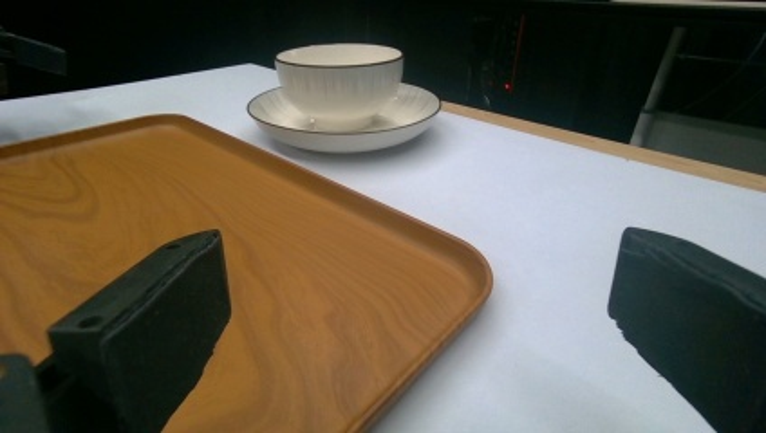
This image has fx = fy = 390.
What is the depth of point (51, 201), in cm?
25.9
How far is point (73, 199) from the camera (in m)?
0.263
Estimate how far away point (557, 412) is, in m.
0.142
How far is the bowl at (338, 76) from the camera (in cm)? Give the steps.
Actual size ≈ 10.0 cm
Opposite edges: (282, 87), (398, 87)
Apparent size = 398 - 282 = 116 px
Distance = focal length × actual size / apparent size = 390 × 10.0 / 116 = 33.6 cm
